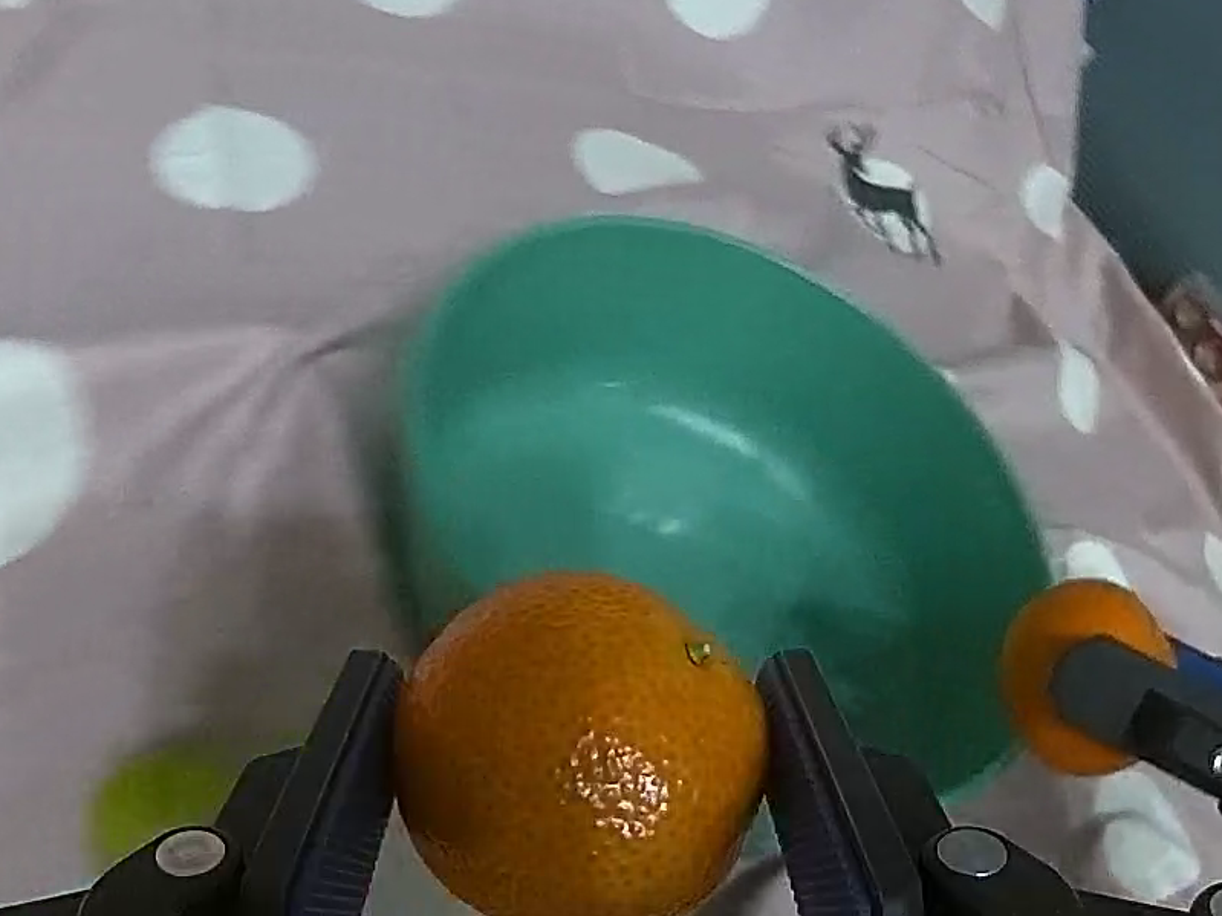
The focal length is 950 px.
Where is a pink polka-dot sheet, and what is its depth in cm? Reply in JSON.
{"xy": [57, 74], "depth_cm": 35.3}
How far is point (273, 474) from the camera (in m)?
0.261
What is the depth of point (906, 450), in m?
0.327
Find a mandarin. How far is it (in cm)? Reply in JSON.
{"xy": [585, 751], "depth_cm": 9.2}
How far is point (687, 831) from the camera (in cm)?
9.3
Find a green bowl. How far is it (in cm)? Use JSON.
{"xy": [670, 424], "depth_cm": 34.9}
